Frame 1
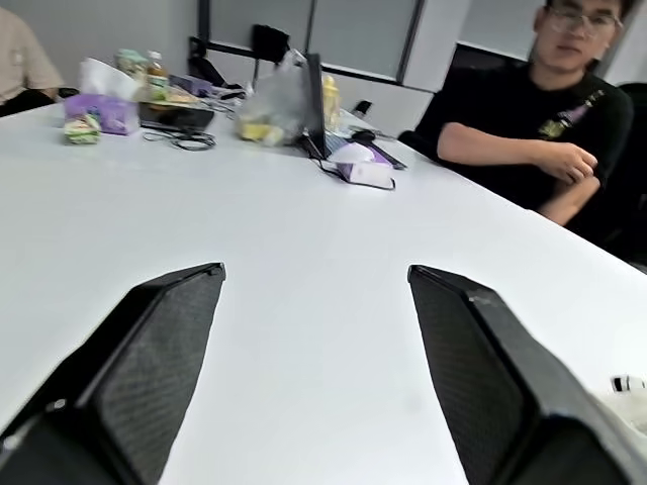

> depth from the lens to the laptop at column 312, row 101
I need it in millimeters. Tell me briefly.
That's 814 mm.
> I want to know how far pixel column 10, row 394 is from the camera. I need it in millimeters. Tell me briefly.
Looks like 190 mm.
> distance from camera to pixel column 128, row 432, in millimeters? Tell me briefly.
Roughly 55 mm.
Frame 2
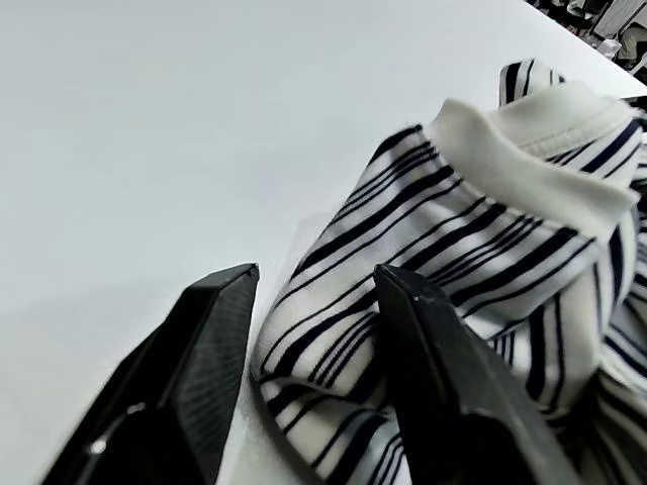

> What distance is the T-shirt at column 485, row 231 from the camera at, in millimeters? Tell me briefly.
Close to 97 mm.
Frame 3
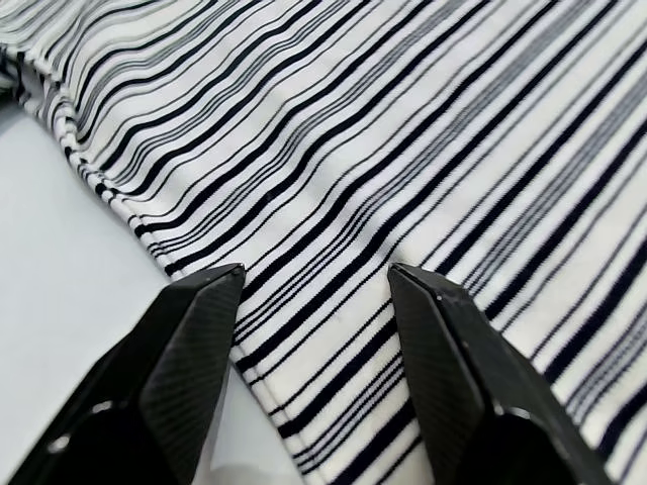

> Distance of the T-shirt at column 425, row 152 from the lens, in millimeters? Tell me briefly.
113 mm from the camera.
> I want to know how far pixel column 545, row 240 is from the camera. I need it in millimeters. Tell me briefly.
95 mm or so.
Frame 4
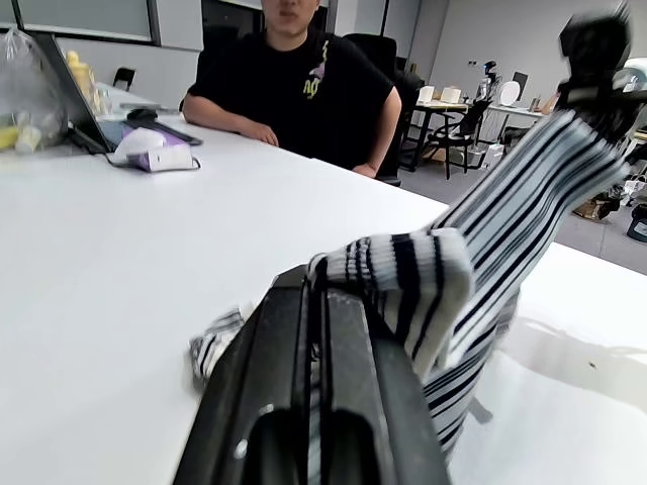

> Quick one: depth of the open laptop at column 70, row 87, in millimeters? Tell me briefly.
It's 685 mm away.
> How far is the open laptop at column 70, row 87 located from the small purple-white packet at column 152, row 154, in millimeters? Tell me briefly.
Roughly 274 mm in a straight line.
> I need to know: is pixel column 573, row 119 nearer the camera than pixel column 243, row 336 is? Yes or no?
no
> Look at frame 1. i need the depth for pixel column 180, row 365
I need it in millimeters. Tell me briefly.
That's 73 mm.
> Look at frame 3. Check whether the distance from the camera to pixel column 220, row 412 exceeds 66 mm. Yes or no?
yes
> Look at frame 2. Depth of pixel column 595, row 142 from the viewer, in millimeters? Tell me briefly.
It's about 106 mm away.
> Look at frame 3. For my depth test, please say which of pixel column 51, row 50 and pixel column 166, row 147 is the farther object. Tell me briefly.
Pixel column 51, row 50 is the farther one.
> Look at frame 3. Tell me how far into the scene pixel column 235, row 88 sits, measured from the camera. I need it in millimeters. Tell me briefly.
Somewhere near 138 mm.
